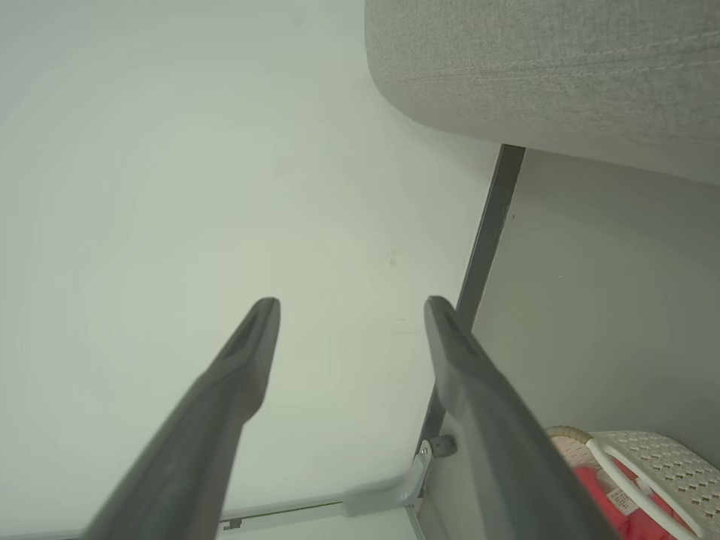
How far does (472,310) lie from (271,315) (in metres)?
0.671

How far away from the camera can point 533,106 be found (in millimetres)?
212

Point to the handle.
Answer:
(618, 469)

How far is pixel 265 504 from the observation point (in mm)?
802

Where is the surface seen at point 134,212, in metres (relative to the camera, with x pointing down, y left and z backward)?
(-0.078, 0.305, -0.503)

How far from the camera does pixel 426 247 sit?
25.19 inches

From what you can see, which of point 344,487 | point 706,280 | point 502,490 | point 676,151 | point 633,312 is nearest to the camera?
point 502,490

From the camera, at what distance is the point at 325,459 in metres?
0.790

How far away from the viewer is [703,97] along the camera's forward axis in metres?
0.129

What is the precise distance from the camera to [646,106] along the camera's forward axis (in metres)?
0.151

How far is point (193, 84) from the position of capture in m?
0.463

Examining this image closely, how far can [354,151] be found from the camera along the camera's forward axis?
21.43 inches

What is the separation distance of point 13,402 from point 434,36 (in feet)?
2.545

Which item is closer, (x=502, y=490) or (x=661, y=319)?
(x=502, y=490)

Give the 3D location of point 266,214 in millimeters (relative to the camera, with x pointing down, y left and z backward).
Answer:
(-82, 136, -549)

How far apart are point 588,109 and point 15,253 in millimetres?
651

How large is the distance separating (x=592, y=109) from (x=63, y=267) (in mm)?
624
